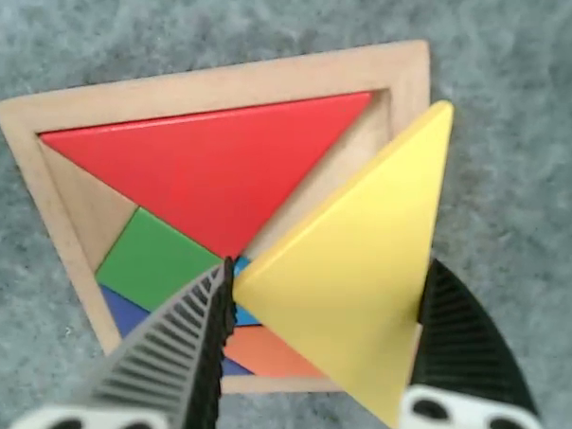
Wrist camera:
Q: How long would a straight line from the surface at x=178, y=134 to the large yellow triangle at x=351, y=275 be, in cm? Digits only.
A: 6.2
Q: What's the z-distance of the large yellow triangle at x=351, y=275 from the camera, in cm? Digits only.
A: 10.6
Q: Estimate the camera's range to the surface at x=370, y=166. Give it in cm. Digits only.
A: 9.8
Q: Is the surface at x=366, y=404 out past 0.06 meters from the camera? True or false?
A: True.
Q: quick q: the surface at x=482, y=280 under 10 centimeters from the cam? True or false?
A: False.
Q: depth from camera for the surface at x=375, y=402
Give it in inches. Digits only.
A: 4.9
